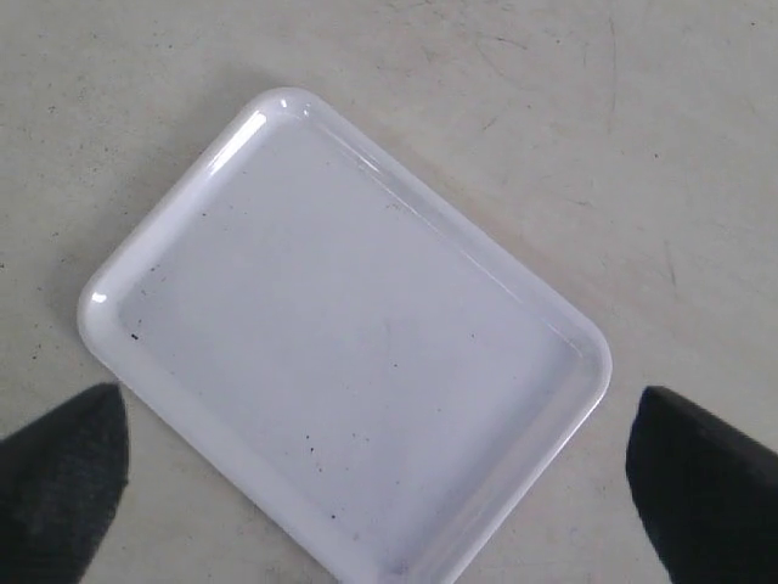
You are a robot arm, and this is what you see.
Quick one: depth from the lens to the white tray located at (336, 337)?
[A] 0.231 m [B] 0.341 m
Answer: [B]
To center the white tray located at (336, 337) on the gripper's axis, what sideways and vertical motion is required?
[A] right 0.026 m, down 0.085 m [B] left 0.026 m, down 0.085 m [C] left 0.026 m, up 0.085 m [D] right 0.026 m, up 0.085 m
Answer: [B]
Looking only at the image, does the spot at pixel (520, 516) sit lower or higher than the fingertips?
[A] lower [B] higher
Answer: [A]
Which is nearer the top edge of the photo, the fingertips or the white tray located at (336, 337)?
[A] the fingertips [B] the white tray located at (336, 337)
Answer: [B]
